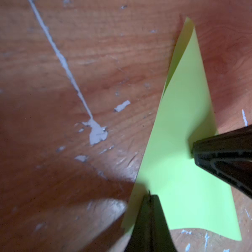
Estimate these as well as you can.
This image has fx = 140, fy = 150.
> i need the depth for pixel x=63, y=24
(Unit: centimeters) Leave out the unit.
7.1
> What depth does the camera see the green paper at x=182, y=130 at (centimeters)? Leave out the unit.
10.5
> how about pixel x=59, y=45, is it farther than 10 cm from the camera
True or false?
False.
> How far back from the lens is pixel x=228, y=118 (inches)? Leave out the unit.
5.3
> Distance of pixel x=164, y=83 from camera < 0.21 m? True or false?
True.
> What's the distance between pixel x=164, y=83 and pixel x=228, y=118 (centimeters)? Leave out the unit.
9.4
